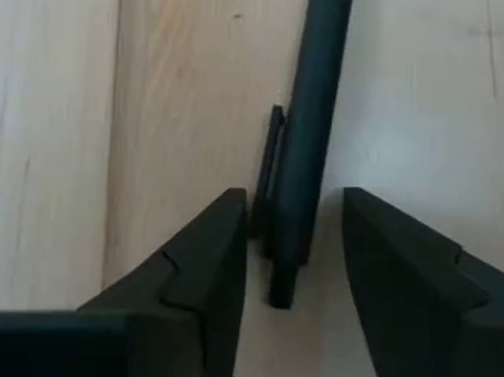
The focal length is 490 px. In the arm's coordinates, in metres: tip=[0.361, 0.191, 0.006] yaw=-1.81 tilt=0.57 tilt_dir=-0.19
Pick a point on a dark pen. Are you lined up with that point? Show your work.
Dark pen: pixel (322, 44)
Where the gripper would land: (296, 210)
Offset right in the picture: about 0.007 m
Offset up in the picture: about 0.036 m
Picture right, in the arm's axes = (cos(yaw), sin(yaw)) = (cos(-1.81), sin(-1.81)) = (-0.237, -0.972)
Picture up, in the arm's axes = (-sin(yaw), cos(yaw)) = (0.972, -0.237)
Move = offset right * picture right + offset up * picture up = 0.007 * (-0.237, -0.972) + 0.036 * (0.972, -0.237) = (0.033, -0.015) m
Target = tip + move = (0.361, 0.191) + (0.033, -0.015) = (0.394, 0.176) m
Length of the move = sqrt(0.033^2 + (-0.015)^2) = 0.036 m
Lined up (within 0.02 m)? 0.036 >= 0.02, so no
